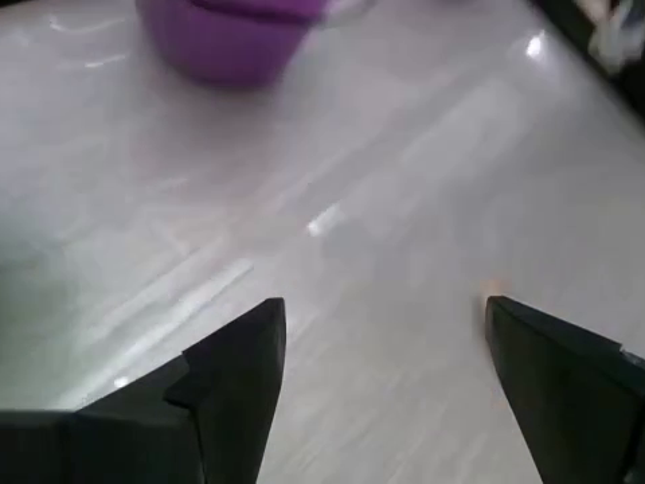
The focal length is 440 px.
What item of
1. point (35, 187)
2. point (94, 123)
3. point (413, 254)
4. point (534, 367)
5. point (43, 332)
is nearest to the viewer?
point (534, 367)

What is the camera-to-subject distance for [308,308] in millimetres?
288

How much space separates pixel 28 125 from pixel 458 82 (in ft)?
1.198

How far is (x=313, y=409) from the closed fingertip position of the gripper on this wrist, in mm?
177

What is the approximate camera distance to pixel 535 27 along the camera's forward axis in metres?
0.527

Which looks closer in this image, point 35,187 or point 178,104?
point 35,187

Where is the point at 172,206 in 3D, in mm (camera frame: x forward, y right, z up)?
(281, -95, 23)

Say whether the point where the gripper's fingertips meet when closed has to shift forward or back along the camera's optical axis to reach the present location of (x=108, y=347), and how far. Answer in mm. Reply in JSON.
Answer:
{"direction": "forward", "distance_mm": 131}

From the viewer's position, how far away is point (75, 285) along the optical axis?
0.245 meters

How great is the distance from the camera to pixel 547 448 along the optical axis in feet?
0.253

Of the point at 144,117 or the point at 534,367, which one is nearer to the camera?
the point at 534,367

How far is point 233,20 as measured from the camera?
0.817 feet

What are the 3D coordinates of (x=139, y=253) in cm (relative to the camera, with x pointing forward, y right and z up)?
(26.3, -10.8, -0.7)

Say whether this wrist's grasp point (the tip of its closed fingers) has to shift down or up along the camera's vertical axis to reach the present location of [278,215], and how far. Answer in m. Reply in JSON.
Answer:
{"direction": "up", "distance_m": 0.038}

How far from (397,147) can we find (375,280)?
4.89 inches

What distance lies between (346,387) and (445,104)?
11.11 inches

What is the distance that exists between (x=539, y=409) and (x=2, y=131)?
0.306m

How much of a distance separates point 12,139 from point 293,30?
0.177 meters

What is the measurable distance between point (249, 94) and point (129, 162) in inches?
4.11

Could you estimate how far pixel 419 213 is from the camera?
0.351 meters

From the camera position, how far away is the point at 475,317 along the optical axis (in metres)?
0.333

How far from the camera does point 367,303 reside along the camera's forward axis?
0.999ft

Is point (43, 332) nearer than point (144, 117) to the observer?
Yes

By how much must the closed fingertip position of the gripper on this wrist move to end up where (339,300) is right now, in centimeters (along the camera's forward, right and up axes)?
(18.9, -0.4, -2.0)

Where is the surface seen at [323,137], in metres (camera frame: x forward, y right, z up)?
(0.344, 0.001, 0.082)

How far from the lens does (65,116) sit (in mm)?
277

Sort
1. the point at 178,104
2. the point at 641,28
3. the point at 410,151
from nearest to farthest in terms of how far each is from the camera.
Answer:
the point at 178,104 → the point at 410,151 → the point at 641,28
